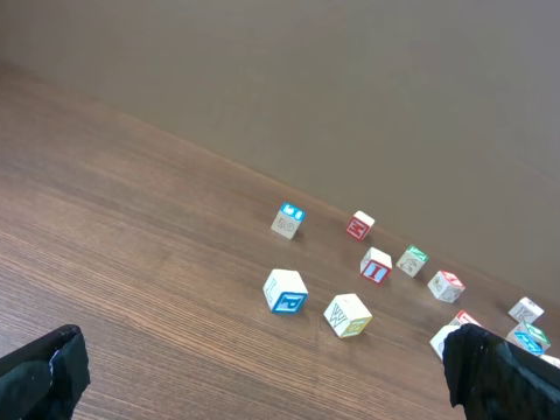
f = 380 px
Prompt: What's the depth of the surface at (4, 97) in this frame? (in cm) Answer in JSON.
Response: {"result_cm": 49.5}

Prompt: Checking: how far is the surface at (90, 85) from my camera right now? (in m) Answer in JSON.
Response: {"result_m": 0.592}

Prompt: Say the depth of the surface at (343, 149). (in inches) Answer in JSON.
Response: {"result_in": 23.5}

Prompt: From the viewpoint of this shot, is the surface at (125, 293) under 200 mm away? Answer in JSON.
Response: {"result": false}

